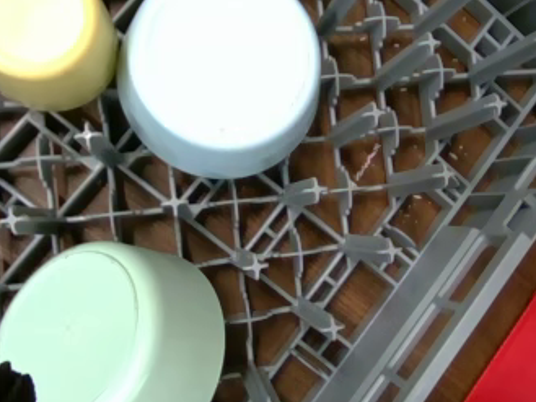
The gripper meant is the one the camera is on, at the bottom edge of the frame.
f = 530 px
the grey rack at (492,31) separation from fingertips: 37 centimeters.
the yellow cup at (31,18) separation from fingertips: 20 centimeters.
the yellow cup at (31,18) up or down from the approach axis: Up.
